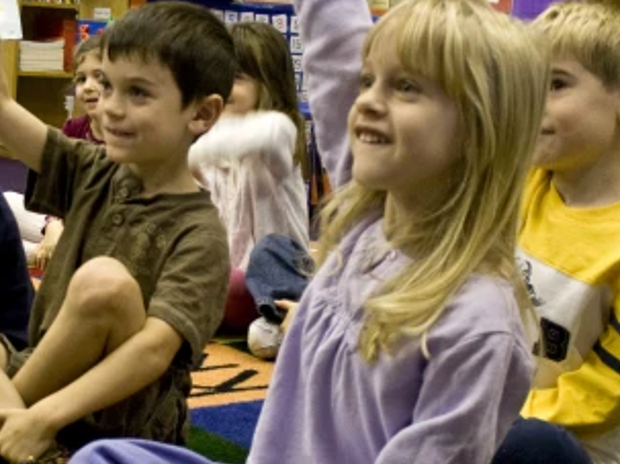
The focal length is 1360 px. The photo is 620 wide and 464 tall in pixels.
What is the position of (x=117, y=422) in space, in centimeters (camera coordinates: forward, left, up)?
(172, 25, -24)

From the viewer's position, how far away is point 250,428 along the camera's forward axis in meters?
2.18

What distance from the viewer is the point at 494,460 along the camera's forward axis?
1.50 m

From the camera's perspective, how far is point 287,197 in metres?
2.95

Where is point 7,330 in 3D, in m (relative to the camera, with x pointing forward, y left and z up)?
(1.95, 0.44, -0.14)

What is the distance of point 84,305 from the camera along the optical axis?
5.34 feet

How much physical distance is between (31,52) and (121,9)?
47.7 inches

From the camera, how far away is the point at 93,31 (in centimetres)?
498

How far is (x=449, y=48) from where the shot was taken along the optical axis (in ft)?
4.15

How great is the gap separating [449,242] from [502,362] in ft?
0.43

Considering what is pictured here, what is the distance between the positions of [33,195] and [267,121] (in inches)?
45.0

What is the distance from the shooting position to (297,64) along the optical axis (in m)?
4.70

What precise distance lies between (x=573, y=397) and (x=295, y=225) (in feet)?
4.60

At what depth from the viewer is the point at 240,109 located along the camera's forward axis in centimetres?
301

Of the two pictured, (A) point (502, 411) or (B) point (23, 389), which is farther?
(B) point (23, 389)

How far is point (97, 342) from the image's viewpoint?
1656 millimetres

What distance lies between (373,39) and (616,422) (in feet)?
1.95

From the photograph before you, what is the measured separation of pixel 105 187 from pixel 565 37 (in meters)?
0.61

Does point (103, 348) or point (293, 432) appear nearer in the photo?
point (293, 432)

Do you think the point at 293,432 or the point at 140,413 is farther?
the point at 140,413

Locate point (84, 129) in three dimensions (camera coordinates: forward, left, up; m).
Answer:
(3.55, 0.59, 0.27)
